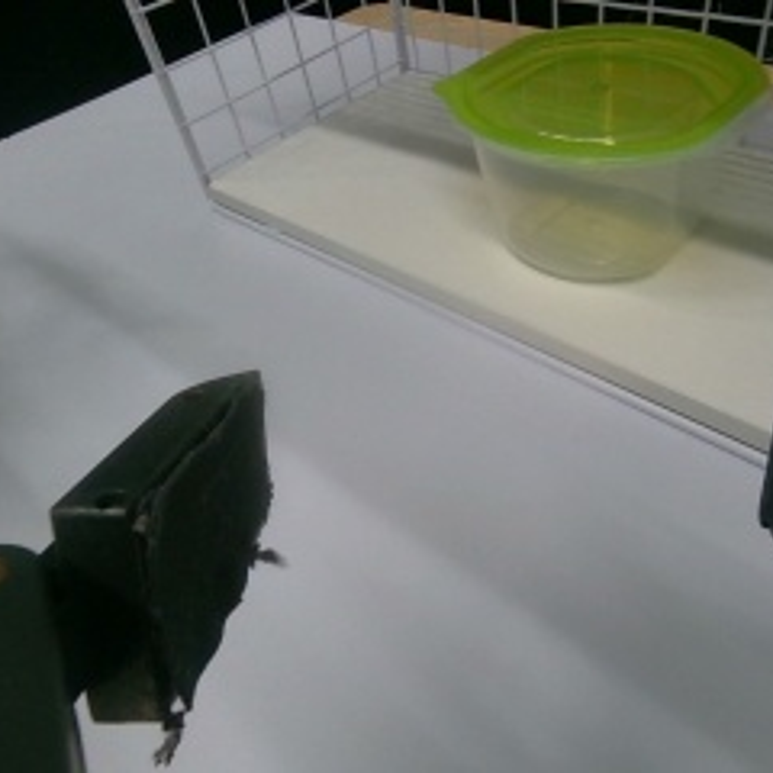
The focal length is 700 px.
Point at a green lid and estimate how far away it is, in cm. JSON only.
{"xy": [607, 91], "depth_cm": 25.3}
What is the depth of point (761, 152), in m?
0.31
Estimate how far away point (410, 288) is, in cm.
28.9
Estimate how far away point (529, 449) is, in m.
0.23
